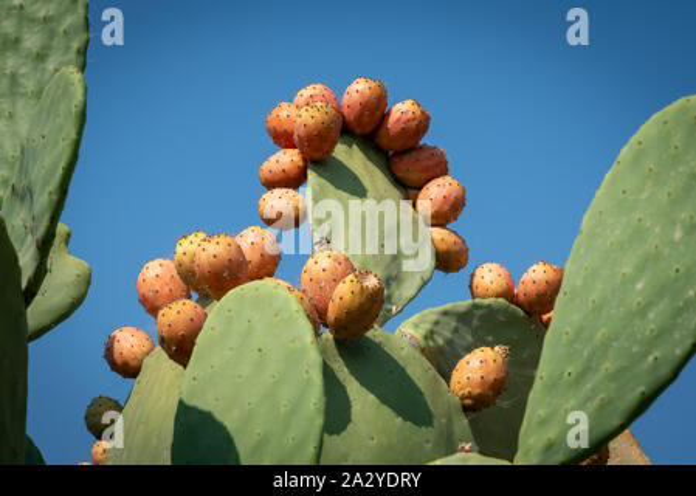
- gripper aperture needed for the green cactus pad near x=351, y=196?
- Somewhere near 0.11 m.
